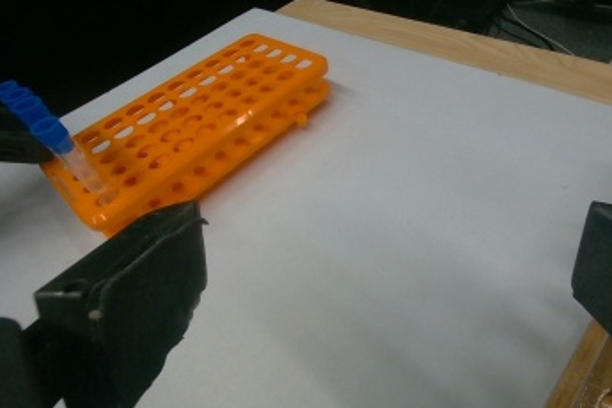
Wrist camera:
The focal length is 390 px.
The length of the orange rack is about 239 mm.
The straight-line distance between the orange rack at column 165, row 146 and the blue-capped tube at column 47, row 130 is 87 mm.
